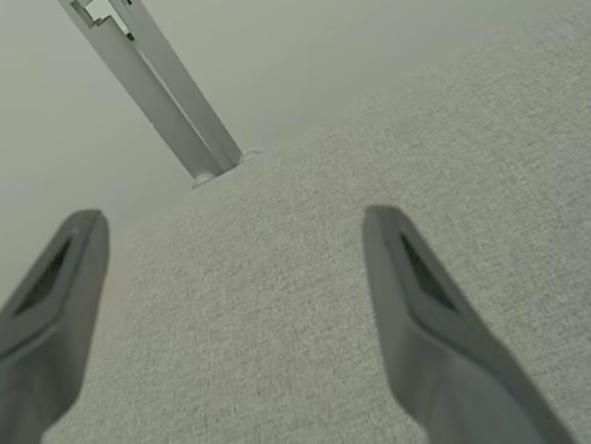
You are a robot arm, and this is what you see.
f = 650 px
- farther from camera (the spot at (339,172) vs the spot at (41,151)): The spot at (41,151).
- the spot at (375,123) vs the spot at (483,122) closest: The spot at (483,122).
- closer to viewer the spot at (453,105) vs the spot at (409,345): The spot at (409,345).
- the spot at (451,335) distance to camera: 0.086 metres.
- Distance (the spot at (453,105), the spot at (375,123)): 0.055 metres.
